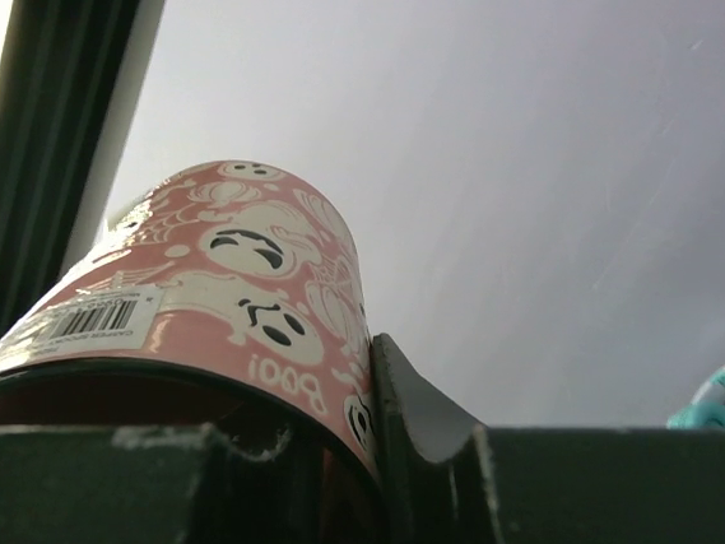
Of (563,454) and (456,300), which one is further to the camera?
(456,300)

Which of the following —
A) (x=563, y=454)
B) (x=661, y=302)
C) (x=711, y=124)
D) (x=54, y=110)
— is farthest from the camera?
(x=54, y=110)

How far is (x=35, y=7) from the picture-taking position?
1765 millimetres

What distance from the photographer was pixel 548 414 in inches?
28.80

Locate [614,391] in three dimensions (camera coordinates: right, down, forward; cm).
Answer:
(35.7, 16.9, 70.1)

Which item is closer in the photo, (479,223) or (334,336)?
(334,336)

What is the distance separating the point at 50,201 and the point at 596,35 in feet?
8.170

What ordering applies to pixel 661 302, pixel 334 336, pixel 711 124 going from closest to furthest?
pixel 334 336
pixel 711 124
pixel 661 302

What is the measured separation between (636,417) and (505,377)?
0.621ft

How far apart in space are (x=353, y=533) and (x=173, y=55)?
76.0cm

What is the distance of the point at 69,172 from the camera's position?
2.334 meters

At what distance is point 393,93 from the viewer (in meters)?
0.662

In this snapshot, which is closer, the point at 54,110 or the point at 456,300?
the point at 456,300

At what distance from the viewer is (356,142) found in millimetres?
689

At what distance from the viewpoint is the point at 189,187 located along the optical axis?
14.1 centimetres

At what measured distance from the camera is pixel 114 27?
2.121 meters

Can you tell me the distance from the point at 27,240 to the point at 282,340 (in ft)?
8.958

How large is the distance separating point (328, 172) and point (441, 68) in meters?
0.204

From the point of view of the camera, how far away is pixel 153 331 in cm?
8.0

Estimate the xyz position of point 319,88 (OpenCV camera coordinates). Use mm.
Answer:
(-59, -250, 680)

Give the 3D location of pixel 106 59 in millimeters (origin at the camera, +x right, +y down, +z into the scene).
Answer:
(-1130, -939, 2182)

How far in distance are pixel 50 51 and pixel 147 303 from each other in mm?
2336

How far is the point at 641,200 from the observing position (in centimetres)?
63.3
